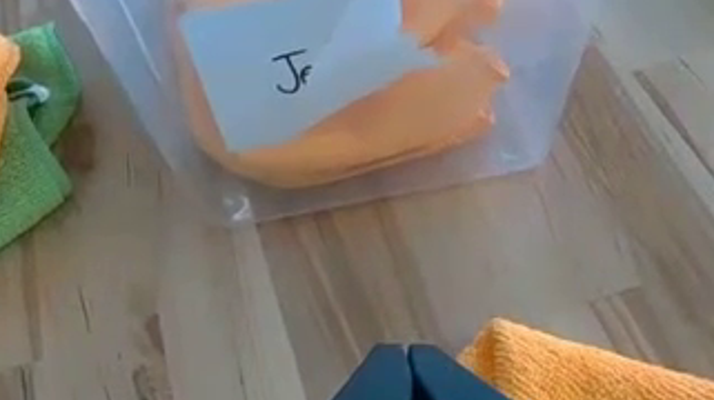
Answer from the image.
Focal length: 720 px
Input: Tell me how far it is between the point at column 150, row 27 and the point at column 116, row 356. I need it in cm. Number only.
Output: 12.1
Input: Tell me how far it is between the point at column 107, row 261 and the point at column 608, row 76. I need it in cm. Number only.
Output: 22.8
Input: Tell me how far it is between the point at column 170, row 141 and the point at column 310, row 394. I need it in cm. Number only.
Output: 10.1
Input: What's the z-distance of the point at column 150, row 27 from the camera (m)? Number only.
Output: 0.206
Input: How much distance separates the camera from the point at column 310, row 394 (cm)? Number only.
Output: 24.3
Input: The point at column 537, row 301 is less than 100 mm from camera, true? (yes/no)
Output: no
